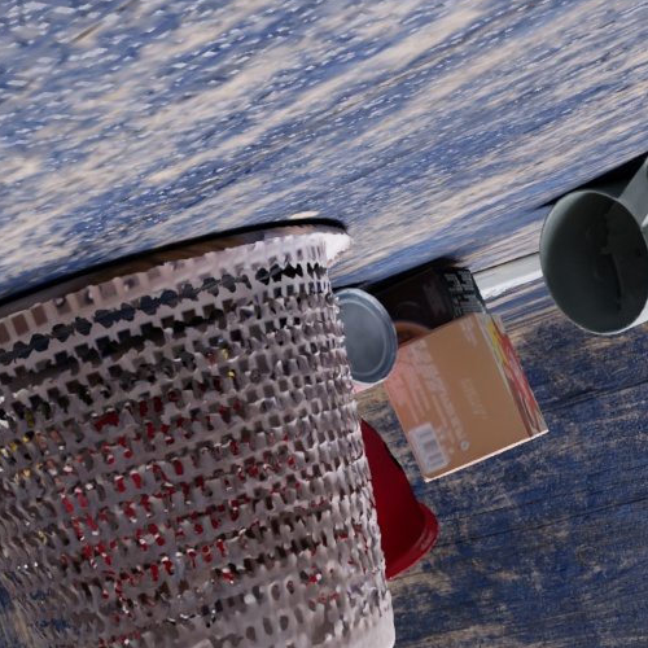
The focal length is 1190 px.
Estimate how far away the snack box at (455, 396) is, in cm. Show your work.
Edges: (432, 329), (487, 458)
Actual size parallel to the image plane ≈ 9.7 cm
Apparent size = √((487 - 432)² + (458 - 329)²) = 140 px
Distance = focal length · actual size / apparent size = 1190 · 9.7 / 140 = 82.5 cm
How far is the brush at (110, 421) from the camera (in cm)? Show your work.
Edges: (8, 448), (214, 418)
Actual size parallel to the image plane ≈ 14.7 cm
Apparent size = √((214 - 8)² + (448 - 418)²) = 208 px
Distance = focal length · actual size / apparent size = 1190 · 14.7 / 208 = 84.1 cm
